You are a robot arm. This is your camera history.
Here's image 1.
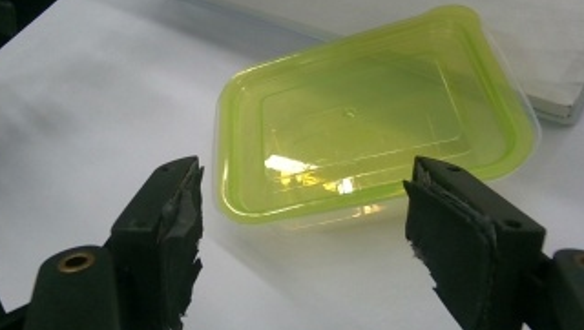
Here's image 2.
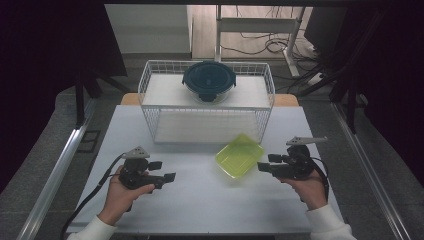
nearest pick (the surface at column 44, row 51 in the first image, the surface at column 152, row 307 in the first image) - The surface at column 152, row 307 in the first image
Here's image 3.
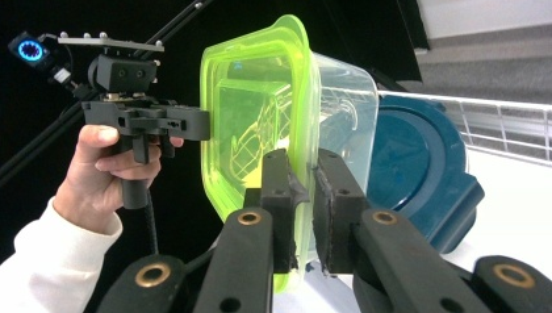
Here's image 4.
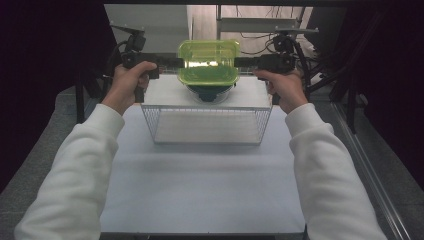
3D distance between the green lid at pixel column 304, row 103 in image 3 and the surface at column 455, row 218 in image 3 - 12.4 cm
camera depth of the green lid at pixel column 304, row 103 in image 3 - 9.7 cm
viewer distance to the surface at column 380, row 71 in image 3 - 151.5 cm
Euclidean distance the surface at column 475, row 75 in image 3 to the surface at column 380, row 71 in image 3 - 47.5 cm
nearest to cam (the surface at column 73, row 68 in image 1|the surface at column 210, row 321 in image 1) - The surface at column 210, row 321 in image 1
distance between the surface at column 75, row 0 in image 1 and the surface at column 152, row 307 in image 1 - 54.2 cm
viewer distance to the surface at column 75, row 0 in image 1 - 49.0 cm
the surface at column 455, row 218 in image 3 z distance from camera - 16.0 cm
